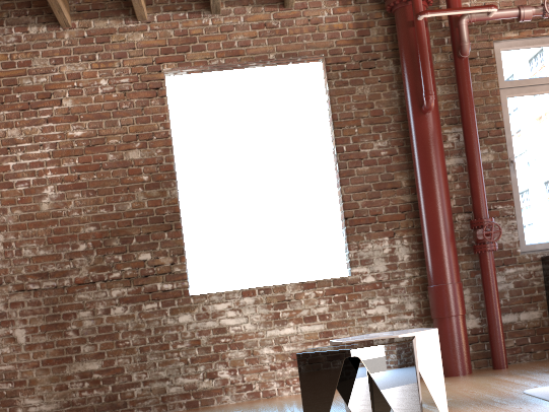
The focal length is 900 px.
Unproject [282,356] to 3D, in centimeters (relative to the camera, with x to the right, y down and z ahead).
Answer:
(7, 119, 704)

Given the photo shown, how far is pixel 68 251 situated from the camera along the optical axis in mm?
7073

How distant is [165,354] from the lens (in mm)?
7003

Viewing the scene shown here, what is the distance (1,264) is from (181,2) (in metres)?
2.49

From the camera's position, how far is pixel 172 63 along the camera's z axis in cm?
728

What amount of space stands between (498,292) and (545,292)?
0.50 m

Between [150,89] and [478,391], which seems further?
[150,89]

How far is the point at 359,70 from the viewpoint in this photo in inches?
289

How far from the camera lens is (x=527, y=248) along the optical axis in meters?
7.29

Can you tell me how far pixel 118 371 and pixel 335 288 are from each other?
1.81 metres

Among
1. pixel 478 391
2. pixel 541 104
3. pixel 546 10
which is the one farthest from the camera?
pixel 541 104

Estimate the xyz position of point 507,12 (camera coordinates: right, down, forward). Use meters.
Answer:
(1.83, -1.51, 7.03)

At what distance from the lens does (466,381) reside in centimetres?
636

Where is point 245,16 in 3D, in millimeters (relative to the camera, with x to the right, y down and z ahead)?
(-234, -1510, 7343)

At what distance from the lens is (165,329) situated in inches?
277

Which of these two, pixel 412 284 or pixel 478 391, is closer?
pixel 478 391

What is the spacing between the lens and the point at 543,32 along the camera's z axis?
744 centimetres

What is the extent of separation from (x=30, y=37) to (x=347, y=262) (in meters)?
3.06

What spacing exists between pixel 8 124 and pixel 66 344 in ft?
5.79

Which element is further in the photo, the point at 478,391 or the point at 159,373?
the point at 159,373

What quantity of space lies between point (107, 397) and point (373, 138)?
293 cm

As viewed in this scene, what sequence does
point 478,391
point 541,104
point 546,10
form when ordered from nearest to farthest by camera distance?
point 478,391
point 546,10
point 541,104

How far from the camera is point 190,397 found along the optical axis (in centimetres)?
697
